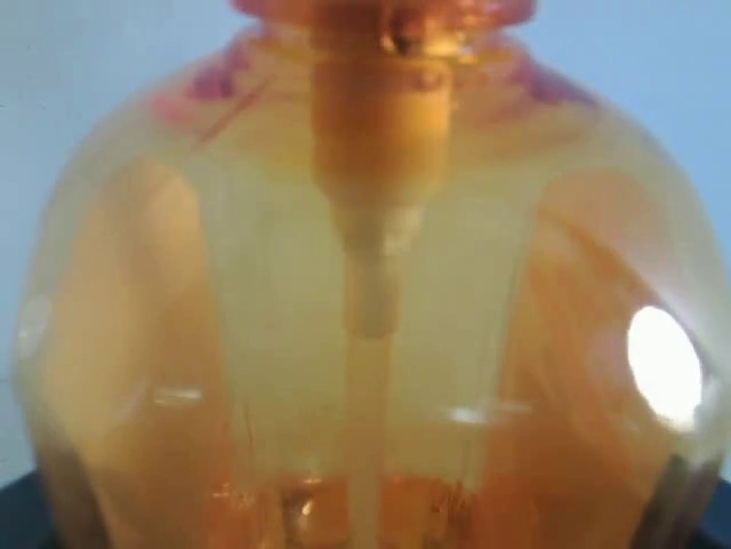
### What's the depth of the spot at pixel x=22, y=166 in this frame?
~0.459 metres.

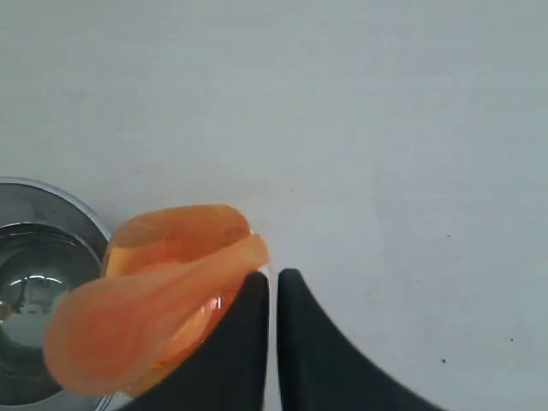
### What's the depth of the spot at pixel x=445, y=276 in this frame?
~0.388 metres.

